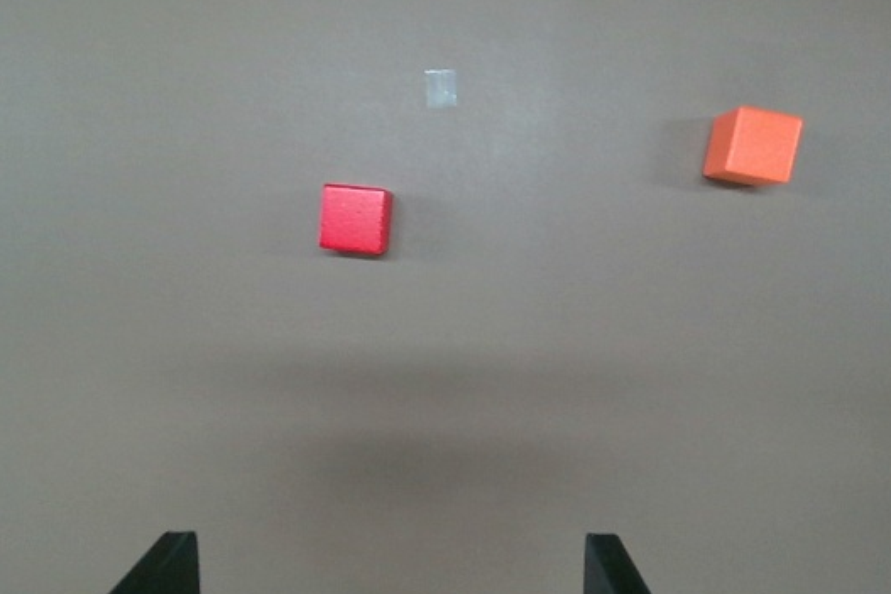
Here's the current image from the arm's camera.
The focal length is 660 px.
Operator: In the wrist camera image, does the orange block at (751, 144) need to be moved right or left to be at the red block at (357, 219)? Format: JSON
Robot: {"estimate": "left"}
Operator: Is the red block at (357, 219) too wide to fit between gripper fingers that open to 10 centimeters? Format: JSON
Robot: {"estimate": false}
